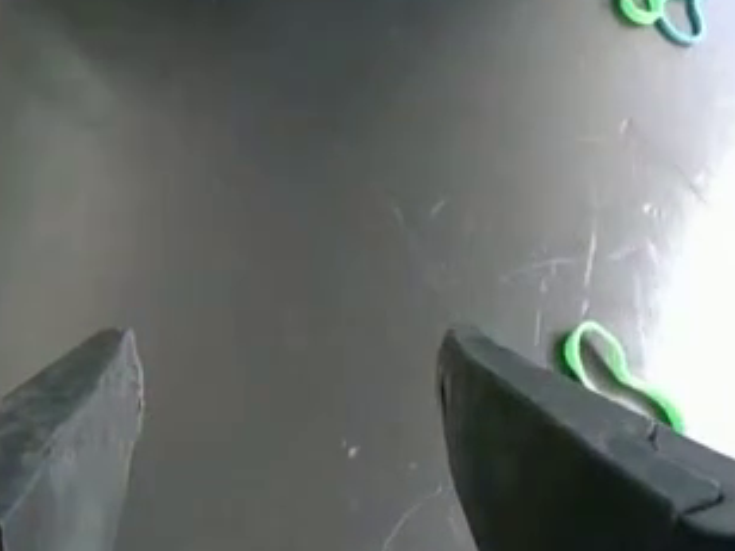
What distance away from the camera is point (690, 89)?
474 mm

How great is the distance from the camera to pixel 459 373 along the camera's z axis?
3.93 inches

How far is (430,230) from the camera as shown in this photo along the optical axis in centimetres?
35.7

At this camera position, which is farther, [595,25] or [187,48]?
[595,25]

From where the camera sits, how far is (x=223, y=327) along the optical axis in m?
0.293

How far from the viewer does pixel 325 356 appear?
311mm

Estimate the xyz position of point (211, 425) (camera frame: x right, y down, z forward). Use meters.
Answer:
(-0.057, 0.055, 0.277)

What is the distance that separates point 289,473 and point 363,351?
60 millimetres

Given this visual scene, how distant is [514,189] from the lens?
38.7 centimetres

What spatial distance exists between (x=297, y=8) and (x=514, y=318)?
0.177 m

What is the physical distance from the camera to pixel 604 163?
42.2 cm

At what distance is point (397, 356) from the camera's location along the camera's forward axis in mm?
327

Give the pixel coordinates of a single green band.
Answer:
(614, 373)

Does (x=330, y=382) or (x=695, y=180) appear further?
(x=695, y=180)

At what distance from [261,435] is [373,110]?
16.5 cm

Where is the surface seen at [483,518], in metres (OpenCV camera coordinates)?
(0.013, 0.028, 0.095)

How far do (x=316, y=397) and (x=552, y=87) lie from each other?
0.226m

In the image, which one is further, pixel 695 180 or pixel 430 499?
pixel 695 180
